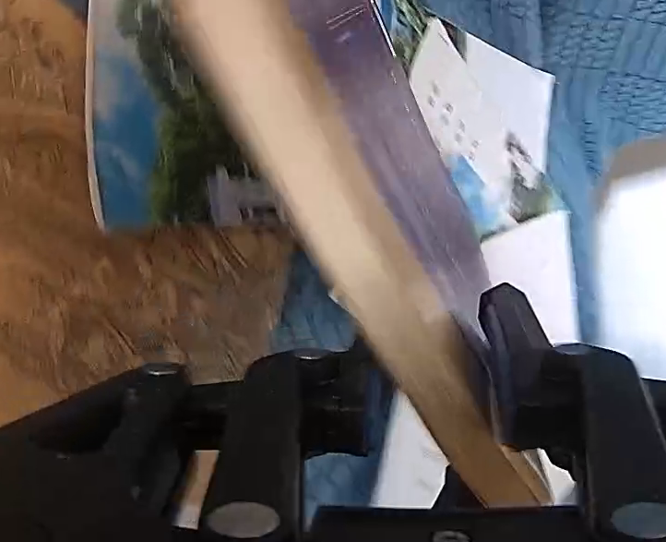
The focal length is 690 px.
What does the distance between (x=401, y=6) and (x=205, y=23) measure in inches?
10.34

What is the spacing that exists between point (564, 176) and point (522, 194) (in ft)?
0.289

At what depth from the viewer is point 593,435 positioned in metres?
0.074

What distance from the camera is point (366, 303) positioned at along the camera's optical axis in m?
0.103

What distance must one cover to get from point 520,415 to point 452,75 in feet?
0.957

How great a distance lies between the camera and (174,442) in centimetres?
8.8

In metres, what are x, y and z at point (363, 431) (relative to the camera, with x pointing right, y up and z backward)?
(0.004, -0.024, -0.100)

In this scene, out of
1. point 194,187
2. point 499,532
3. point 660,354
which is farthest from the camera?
point 660,354

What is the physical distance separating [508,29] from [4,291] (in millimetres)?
350

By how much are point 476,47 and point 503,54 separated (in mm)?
33

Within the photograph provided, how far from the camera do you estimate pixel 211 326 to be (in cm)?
22.9

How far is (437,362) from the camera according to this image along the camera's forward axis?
0.107m

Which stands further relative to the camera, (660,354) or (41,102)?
(660,354)

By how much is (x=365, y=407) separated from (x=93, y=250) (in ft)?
0.413

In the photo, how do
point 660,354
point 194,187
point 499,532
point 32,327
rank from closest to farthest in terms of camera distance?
point 499,532 → point 32,327 → point 194,187 → point 660,354

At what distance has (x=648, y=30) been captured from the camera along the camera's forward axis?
0.411 m

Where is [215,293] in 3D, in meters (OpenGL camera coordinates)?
(-0.040, -0.008, -0.231)

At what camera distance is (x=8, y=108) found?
0.176m

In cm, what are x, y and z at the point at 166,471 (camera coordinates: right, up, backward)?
(-2.2, -2.6, -8.3)

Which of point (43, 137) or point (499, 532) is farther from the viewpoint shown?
point (43, 137)

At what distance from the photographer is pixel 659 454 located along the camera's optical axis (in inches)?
2.70

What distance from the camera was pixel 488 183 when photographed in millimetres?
374

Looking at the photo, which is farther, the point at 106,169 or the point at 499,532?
the point at 106,169
